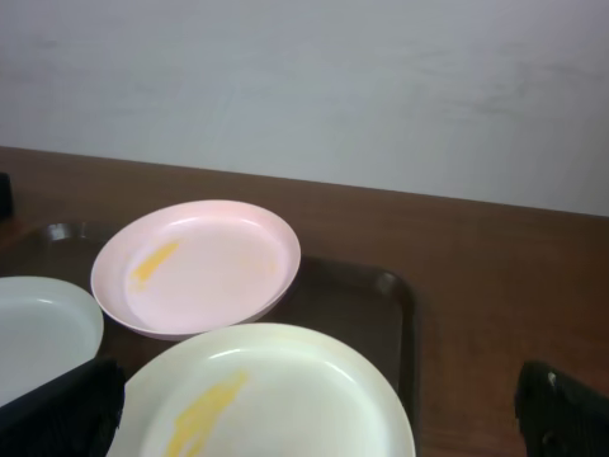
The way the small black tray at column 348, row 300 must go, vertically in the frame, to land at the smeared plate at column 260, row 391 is down.
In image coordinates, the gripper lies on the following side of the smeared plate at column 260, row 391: right.
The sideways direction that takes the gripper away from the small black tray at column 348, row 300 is left.
